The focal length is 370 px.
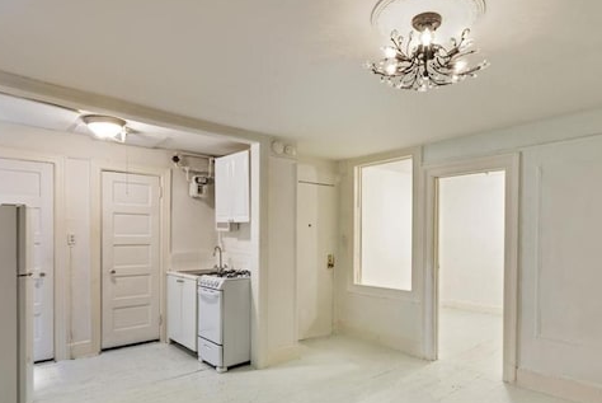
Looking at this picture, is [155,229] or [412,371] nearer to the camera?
[412,371]

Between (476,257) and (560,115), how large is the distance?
4075mm

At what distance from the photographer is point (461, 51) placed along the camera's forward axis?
6.38ft

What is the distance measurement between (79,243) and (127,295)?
0.82 m

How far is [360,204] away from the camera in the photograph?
5.06 metres

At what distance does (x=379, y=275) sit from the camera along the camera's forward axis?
5.40m

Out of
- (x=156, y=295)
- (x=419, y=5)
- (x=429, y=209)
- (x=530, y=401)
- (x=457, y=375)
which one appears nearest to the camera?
(x=419, y=5)

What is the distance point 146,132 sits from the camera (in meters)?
4.16

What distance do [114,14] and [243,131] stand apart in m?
2.03

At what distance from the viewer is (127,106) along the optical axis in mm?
3147

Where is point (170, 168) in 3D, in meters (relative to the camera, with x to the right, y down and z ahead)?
(-1.68, -0.42, 5.01)

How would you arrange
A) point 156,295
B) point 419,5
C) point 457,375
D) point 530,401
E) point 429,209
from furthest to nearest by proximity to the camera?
point 156,295, point 429,209, point 457,375, point 530,401, point 419,5

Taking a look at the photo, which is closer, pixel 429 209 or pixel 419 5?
pixel 419 5

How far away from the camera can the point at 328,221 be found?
510cm

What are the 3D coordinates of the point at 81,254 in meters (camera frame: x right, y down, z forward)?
(-2.44, 0.61, 4.31)

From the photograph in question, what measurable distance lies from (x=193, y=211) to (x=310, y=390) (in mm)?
2926

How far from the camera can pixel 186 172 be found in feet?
16.7

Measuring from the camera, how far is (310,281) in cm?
490

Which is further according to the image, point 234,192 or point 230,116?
point 234,192

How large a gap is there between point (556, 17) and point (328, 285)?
159 inches

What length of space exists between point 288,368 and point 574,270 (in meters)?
2.83

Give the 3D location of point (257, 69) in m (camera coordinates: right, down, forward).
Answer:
(-0.26, -0.82, 2.39)

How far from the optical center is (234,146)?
482 cm
